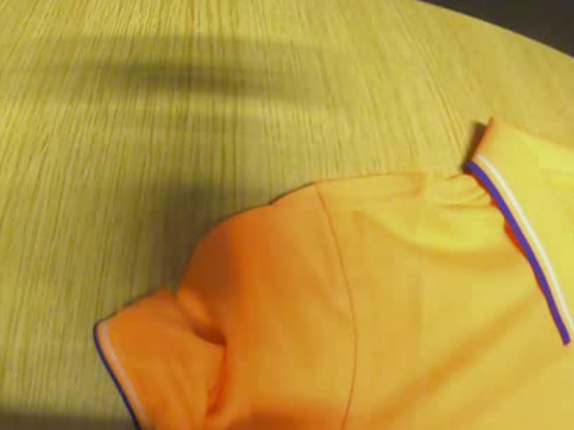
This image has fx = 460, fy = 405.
At what distance from the camera does the orange polo shirt at <433, 379> appear? In centimeters, please. Number only. 16.5
How far is it from the spot at pixel <287, 74> over to the orange polo shirt at <433, 379>? In centimeters, please. Number only. 17.4
Camera distance of the spot at pixel <287, 74>? In centimeters, please. Number only. 22.1
So how far is the spot at pixel <171, 55> from the spot at pixel <458, 345>? In centimeters, please. Number only. 20.8
